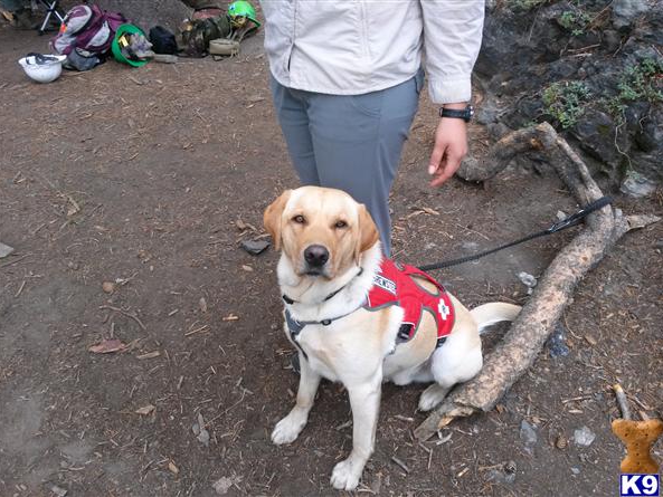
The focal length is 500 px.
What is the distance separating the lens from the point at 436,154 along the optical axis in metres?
2.06

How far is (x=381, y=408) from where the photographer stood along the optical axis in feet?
9.39

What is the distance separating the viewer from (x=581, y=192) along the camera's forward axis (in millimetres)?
3973

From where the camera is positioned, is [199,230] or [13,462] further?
[199,230]

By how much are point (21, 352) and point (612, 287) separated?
159 inches

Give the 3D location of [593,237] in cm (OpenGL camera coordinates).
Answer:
(185, 8, -351)

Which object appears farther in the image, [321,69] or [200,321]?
[200,321]

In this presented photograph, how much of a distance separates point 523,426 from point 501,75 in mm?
4091

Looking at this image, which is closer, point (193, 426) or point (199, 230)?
point (193, 426)

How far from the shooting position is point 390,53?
189cm

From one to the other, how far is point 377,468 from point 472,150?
349 cm

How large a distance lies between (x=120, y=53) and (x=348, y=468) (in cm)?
664

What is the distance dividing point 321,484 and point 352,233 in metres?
1.37

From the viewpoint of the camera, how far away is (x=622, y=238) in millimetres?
3876

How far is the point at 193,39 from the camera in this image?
732cm

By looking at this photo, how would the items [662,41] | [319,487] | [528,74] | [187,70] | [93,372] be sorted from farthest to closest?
[187,70] > [528,74] > [662,41] > [93,372] > [319,487]

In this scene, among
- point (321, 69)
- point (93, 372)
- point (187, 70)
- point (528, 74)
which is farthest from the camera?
point (187, 70)

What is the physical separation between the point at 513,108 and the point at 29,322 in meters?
4.65

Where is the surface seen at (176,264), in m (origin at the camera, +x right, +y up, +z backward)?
(-1.23, -0.12, -3.90)

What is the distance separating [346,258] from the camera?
208 centimetres

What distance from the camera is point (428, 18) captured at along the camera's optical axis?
187cm

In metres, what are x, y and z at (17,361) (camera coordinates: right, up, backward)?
(-2.00, -0.72, -3.15)

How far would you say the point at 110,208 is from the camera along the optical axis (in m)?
4.51
